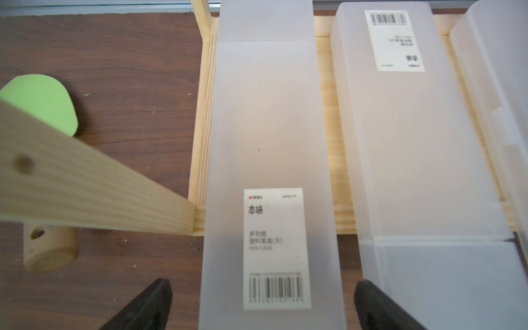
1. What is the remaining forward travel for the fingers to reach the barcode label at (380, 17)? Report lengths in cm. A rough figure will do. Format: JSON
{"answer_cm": 11}
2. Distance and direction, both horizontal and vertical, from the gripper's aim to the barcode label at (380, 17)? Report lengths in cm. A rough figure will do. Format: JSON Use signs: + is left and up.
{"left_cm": -9, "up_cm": 12}
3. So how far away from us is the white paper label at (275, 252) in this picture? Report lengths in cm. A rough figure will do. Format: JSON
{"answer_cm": 9}
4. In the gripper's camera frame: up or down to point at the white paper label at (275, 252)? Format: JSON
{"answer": "up"}
